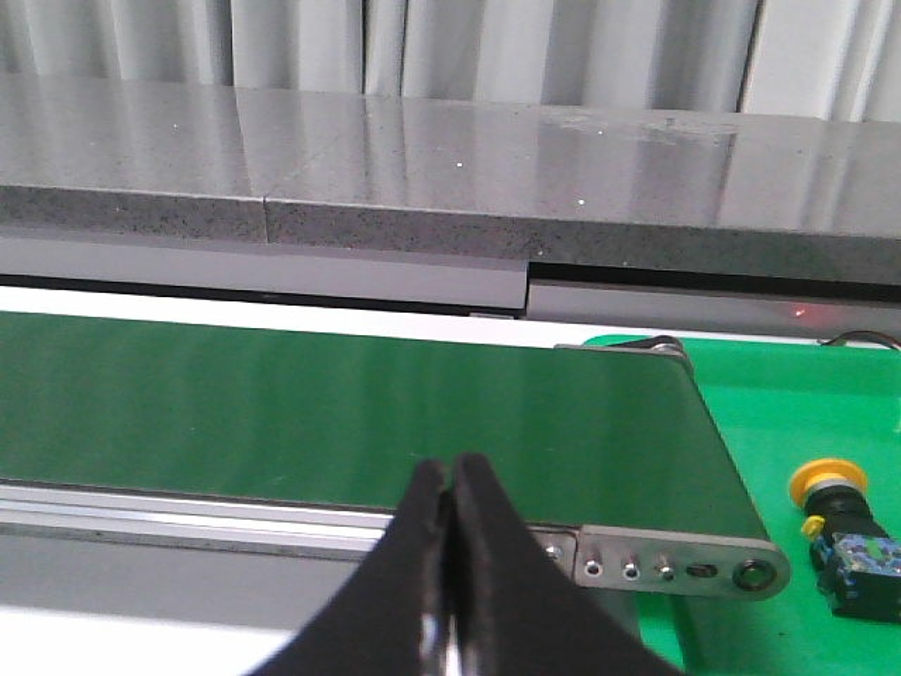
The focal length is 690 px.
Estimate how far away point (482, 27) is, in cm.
109.1
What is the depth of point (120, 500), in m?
0.28
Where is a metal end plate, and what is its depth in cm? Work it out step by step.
Pixel: (675, 559)
Opposite edges: (576, 554), (789, 573)
Span in the image = sqrt((789 - 576)^2 + (573 - 554)^2) = 214 px
Physical span ≈ 8.1 cm
Distance from the camera = focal length * physical span / span in the image = 690 * 8.1 / 214 = 26.1 cm
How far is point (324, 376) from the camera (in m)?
0.37
